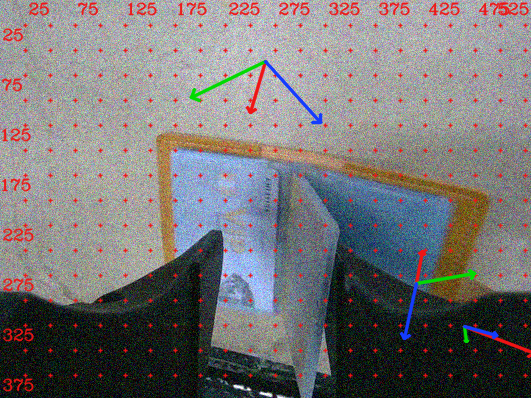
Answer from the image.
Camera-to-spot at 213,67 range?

15.6 cm.

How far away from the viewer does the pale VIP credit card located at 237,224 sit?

Maybe 17.6 cm.

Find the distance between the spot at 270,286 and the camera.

18.4 cm or so.

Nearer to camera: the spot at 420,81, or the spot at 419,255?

The spot at 420,81 sits closer.

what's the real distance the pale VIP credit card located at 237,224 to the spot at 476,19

roughly 13.6 cm

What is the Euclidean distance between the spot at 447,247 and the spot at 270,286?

9.3 cm

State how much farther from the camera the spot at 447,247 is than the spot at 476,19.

Roughly 3.1 cm.

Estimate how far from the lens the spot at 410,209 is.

14.6 cm.

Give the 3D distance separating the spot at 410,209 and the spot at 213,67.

My estimate is 11.4 cm.

